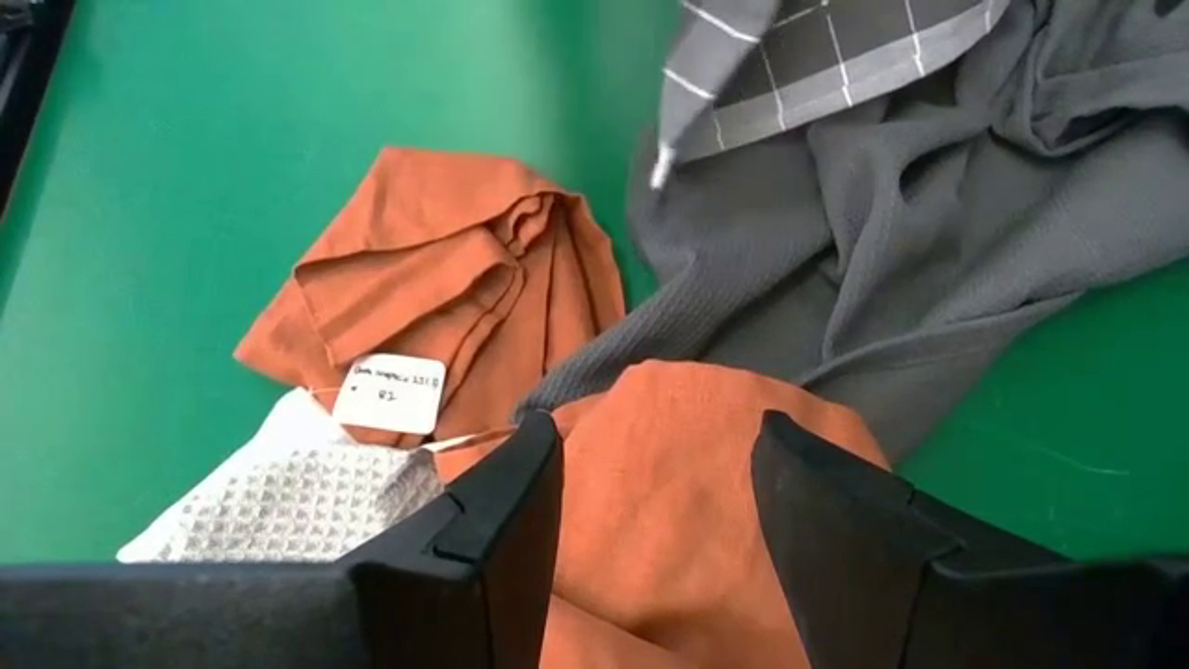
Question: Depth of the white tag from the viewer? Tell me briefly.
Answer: Looks like 28.5 centimeters.

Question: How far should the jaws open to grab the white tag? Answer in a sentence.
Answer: I'd say 5.0 centimeters.

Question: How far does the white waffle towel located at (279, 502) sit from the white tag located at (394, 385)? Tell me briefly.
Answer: ~7.0 centimeters

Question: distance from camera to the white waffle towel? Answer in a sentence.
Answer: That's 26.2 centimeters.

